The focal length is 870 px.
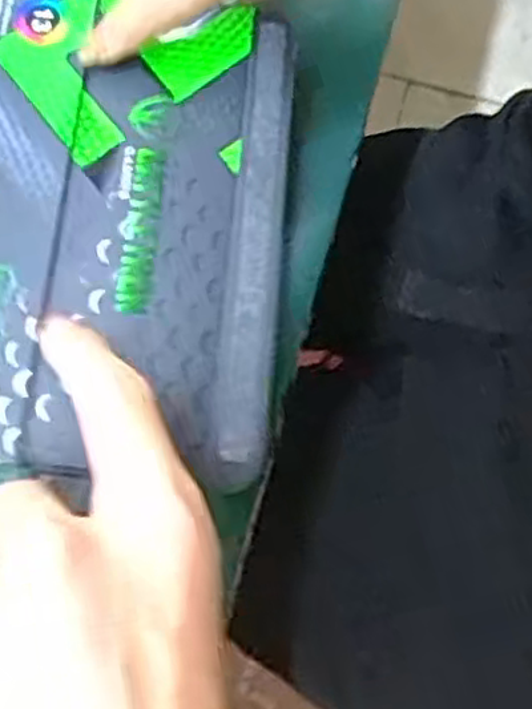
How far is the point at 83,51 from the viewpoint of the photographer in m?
0.263

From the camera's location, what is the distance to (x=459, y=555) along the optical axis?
0.467 metres

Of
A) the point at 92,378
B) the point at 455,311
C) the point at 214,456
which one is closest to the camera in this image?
the point at 92,378

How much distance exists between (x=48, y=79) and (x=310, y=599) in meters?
0.334

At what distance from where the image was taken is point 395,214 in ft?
1.668

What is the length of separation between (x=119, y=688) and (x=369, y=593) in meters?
0.338

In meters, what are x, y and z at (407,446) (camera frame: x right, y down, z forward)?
(0.071, 0.045, 0.481)

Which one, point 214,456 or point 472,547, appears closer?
point 214,456

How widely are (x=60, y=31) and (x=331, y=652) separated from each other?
35.8 cm

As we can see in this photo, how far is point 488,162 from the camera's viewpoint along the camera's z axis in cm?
50.5

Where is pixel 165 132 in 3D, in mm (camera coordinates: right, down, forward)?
(-32, -71, 268)

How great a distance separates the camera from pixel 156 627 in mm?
170

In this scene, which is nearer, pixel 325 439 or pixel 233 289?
pixel 233 289

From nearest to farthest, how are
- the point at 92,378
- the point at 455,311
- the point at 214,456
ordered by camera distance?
1. the point at 92,378
2. the point at 214,456
3. the point at 455,311

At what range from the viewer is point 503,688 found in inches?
17.94

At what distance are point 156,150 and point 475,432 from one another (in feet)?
0.852

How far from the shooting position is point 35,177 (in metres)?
0.258

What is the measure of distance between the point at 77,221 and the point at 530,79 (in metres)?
1.068

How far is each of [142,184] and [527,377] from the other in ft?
0.825

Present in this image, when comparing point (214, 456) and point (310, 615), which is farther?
point (310, 615)

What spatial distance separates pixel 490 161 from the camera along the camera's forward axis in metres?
0.505

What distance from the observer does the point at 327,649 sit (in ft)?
1.627

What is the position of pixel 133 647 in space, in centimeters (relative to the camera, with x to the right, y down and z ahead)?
(-2.5, 5.2, 16.7)
